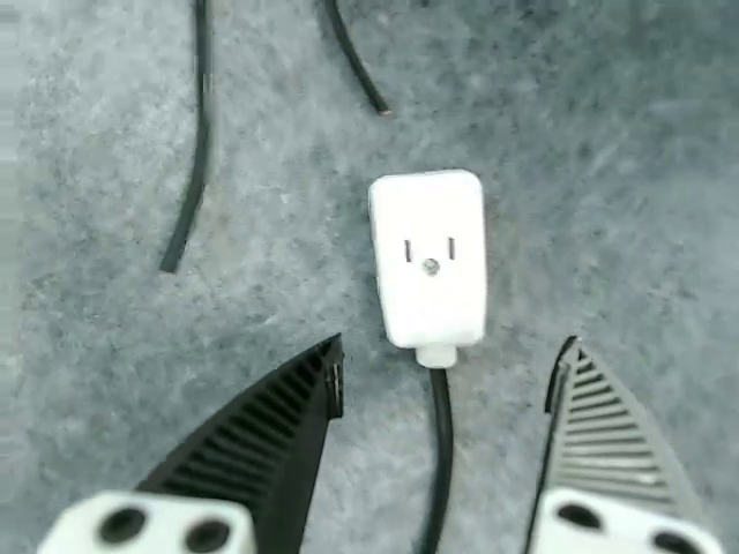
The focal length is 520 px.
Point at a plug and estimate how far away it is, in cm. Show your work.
Location: (427, 216)
Edges: (424, 173), (439, 367)
Span in the image = √((439 - 424)² + (367 - 173)²) = 195 px
Real span ≈ 5.9 cm
Depth = focal length × real span / span in the image = 520 × 5.9 / 195 = 15.7 cm
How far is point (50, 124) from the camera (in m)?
0.185
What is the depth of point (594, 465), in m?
0.083
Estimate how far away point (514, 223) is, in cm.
15.8
